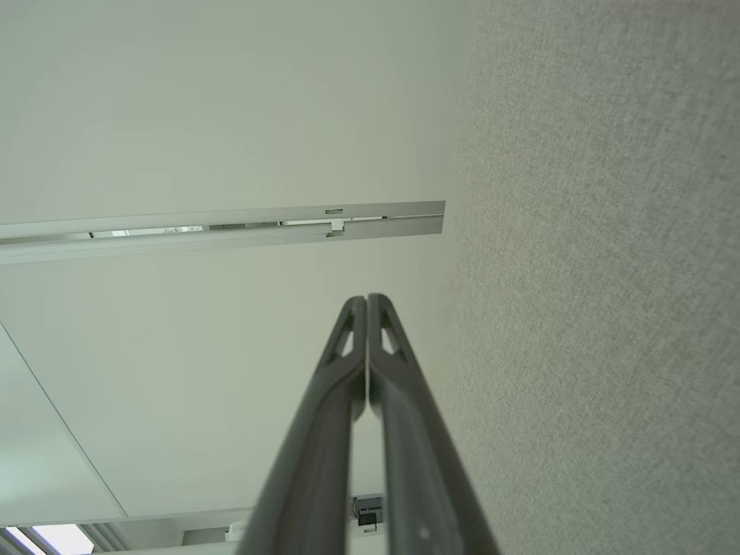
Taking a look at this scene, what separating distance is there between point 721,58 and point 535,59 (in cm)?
11.8

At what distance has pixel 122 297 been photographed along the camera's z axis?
2.668 feet

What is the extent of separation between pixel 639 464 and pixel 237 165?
708 millimetres

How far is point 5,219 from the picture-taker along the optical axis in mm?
702

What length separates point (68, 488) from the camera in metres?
1.135

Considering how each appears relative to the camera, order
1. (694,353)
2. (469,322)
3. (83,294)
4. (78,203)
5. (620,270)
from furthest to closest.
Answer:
(83,294) > (78,203) > (469,322) > (620,270) > (694,353)

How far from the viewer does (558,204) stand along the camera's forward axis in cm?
20.4

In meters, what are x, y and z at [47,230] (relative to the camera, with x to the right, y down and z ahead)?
(-0.642, -0.095, 0.714)

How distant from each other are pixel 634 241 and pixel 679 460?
0.277 feet

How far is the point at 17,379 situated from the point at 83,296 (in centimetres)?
34.5

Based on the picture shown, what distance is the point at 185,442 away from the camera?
3.520ft

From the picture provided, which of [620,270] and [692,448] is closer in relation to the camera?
[692,448]

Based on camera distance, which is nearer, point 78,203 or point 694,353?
point 694,353

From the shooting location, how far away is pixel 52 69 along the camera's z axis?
587 mm

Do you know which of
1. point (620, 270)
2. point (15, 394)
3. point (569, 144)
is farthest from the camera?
point (15, 394)

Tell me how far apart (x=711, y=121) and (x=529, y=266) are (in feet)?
0.395

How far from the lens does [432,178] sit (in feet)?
2.450

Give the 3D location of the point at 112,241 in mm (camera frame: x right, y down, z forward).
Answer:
(-523, -73, 741)

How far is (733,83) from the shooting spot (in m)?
0.115

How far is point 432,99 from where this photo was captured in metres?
0.670

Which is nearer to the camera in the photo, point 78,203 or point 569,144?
point 569,144

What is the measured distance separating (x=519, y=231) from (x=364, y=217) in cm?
54.8

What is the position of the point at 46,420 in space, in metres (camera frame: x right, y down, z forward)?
(-0.879, 0.390, 0.970)
